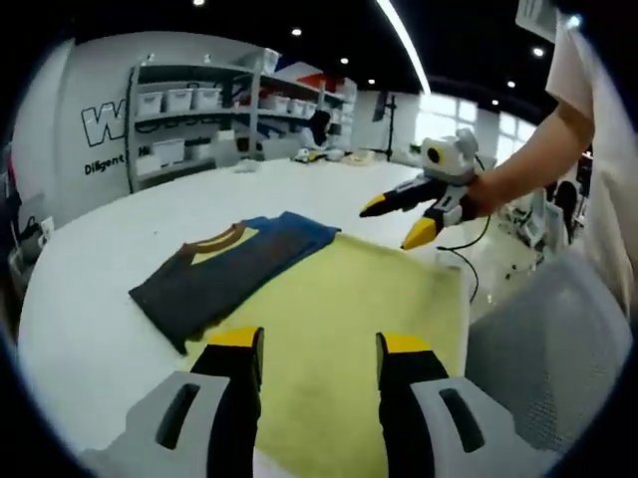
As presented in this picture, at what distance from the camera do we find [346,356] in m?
0.184

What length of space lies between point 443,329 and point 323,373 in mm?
156

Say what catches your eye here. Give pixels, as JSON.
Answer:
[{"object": "grey chair", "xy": [542, 339]}, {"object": "white tabletop", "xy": [89, 298]}]

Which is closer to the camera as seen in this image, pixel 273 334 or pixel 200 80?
pixel 273 334

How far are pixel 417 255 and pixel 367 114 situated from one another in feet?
18.721

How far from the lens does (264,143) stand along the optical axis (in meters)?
1.387

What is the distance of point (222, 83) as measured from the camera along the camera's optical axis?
212.9cm

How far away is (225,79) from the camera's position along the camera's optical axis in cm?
202.4

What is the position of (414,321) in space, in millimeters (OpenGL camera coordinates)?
(111, -101, -226)

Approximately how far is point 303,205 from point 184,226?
309 mm

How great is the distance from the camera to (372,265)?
1.078 ft

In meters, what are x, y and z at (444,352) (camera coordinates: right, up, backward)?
(0.135, -0.128, -0.182)

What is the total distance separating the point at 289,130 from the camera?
3628 millimetres

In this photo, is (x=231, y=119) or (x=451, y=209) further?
(x=231, y=119)

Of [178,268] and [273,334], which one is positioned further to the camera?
[178,268]

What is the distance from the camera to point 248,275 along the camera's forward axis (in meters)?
0.277

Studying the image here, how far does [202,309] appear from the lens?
0.206 meters

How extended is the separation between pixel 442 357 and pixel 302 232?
1.035 ft
